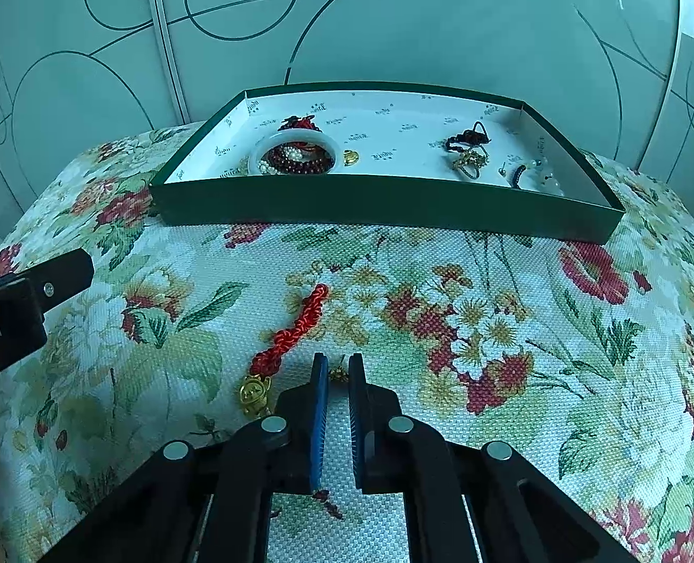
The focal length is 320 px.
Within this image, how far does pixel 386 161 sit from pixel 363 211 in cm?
8.4

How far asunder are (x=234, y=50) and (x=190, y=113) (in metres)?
0.12

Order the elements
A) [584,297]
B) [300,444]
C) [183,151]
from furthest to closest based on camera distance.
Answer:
1. [183,151]
2. [584,297]
3. [300,444]

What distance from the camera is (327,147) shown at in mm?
225

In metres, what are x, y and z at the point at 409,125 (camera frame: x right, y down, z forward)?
(0.064, -0.160, 0.291)

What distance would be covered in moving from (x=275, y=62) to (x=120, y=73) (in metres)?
0.26

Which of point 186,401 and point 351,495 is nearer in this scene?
point 351,495

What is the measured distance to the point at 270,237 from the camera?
18.7 centimetres

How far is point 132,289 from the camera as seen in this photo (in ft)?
0.53

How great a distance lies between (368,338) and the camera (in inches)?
5.58

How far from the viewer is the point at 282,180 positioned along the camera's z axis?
0.17 meters

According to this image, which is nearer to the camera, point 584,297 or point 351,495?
point 351,495

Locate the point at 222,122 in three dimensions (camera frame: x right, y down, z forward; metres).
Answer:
(-0.121, -0.158, 0.265)

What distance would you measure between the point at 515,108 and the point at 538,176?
0.13 metres

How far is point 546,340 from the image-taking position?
0.14 meters

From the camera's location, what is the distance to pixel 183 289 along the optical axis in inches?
6.39

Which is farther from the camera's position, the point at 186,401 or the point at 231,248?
the point at 231,248

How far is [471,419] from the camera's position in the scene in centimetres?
11.5

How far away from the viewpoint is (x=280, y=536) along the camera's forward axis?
86 mm

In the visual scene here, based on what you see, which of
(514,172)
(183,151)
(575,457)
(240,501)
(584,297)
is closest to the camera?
(240,501)

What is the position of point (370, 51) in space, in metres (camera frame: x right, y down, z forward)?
(0.030, -0.272, 0.300)

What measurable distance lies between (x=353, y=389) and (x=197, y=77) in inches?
17.41

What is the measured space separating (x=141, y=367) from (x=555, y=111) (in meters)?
0.50
